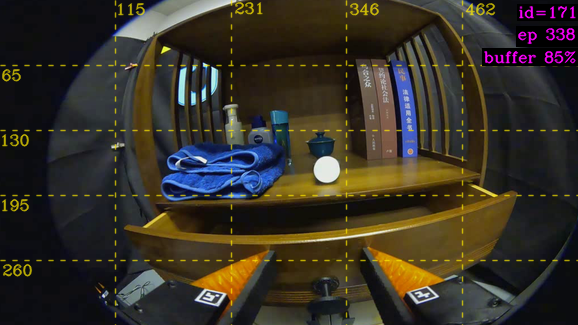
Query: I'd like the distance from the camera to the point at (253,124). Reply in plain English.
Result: The camera is separated from the point at (253,124) by 0.448 m.
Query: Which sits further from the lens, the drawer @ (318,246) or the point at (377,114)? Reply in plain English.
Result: Of the point at (377,114) and the drawer @ (318,246), the one with the larger depth is the point at (377,114).
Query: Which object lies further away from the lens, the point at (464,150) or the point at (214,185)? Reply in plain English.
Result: Looking at the point at (464,150) and the point at (214,185), the one further back is the point at (464,150).
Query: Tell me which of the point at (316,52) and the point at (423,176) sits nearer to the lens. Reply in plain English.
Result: Of the point at (316,52) and the point at (423,176), the one in front from the camera's view is the point at (423,176).
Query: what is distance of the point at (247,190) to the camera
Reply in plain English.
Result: The image puts the point at (247,190) at a depth of 0.237 m.
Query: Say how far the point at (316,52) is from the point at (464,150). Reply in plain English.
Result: In the real scene, the point at (316,52) and the point at (464,150) are separated by 0.771 m, point to point.
